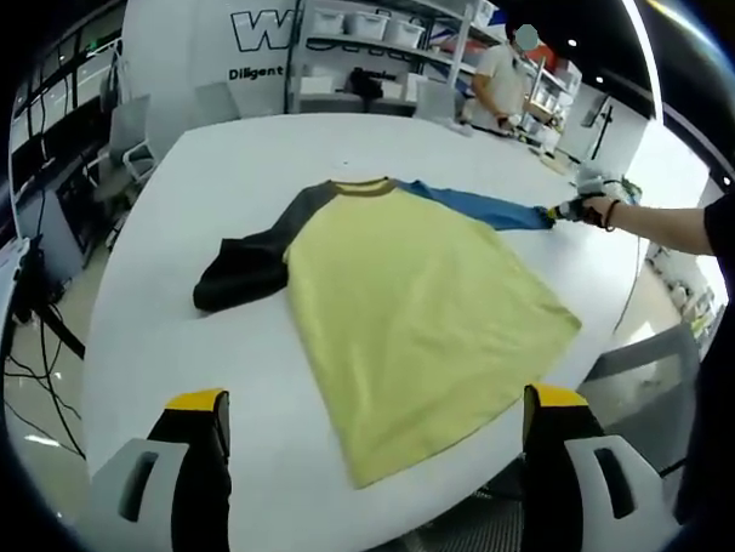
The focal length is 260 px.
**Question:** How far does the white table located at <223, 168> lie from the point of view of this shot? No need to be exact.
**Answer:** ~47 cm.

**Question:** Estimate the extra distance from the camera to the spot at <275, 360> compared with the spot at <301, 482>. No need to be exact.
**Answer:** ~7 cm.

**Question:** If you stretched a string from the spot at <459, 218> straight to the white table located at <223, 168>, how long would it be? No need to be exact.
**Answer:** ~50 cm.

